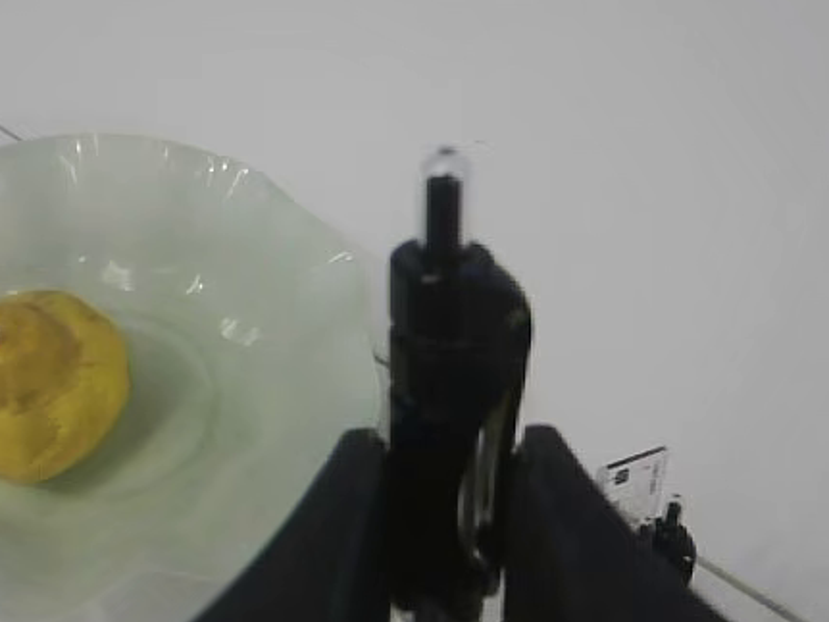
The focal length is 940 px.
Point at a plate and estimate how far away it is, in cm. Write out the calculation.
Pixel: (231, 289)
Edge pixels: (106, 135), (106, 588)
Apparent size = 588 − 135 = 453 px
Physical size ≈ 19.6 cm
Depth = focal length × physical size ÷ apparent size = 940 × 19.6 ÷ 453 = 40.7 cm
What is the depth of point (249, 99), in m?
0.549
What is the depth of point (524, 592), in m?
0.103
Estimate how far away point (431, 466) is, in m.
0.107
